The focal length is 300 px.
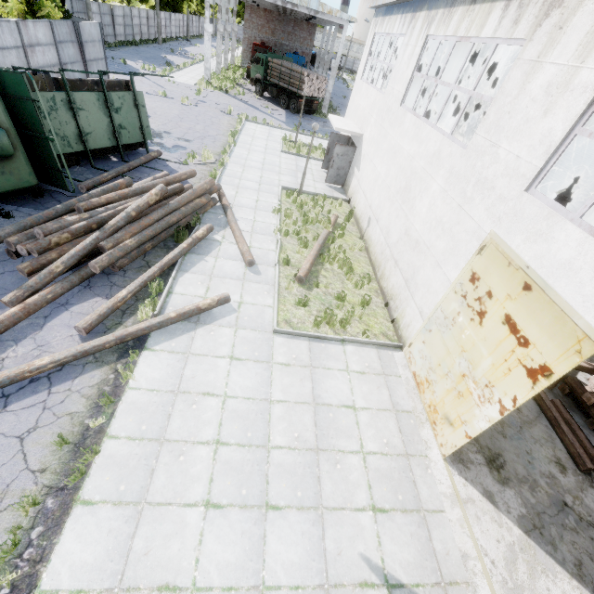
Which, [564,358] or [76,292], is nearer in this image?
[564,358]

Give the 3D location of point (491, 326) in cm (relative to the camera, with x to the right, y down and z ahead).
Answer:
(369, 55, 563)

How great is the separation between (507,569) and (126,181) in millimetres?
14150

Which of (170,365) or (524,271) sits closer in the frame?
(524,271)

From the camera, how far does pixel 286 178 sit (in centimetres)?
1664

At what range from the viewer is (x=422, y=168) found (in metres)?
8.99

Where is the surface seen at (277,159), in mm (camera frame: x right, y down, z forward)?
(-1259, -8694, 18734)

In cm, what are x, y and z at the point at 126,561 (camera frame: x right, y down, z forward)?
(-247, 382, 430)

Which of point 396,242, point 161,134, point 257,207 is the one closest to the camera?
point 396,242

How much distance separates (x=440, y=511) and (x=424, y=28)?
46.6 feet

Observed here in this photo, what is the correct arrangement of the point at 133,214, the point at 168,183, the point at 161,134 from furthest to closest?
the point at 161,134, the point at 168,183, the point at 133,214

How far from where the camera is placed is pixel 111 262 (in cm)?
802

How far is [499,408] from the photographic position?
5.21 meters

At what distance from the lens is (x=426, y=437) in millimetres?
6758

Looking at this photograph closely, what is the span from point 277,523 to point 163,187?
9849 mm

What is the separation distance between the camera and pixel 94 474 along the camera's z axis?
496 cm

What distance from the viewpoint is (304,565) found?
15.4 ft

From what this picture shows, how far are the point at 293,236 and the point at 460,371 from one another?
26.3ft

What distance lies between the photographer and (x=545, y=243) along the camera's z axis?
16.0 ft

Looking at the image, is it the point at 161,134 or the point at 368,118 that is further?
the point at 161,134

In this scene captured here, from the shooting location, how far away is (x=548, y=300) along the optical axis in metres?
4.65

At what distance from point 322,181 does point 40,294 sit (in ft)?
48.2

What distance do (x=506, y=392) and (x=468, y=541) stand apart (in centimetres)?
284
